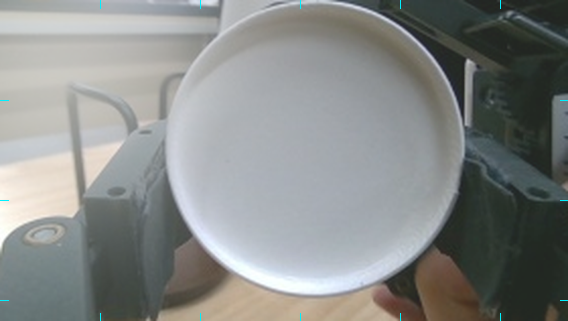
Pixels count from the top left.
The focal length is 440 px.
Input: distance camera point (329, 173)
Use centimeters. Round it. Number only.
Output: 9
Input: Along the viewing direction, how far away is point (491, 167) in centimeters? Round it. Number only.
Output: 8
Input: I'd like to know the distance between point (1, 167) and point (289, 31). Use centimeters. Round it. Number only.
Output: 45
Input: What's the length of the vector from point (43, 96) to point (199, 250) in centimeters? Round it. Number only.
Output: 141
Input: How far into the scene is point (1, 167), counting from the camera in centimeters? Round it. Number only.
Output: 43
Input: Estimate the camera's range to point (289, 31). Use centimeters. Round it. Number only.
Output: 9
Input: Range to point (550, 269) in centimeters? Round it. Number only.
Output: 8
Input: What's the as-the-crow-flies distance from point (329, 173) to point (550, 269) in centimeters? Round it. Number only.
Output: 4
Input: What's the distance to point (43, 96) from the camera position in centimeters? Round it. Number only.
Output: 145
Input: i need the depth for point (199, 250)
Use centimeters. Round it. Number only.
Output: 31
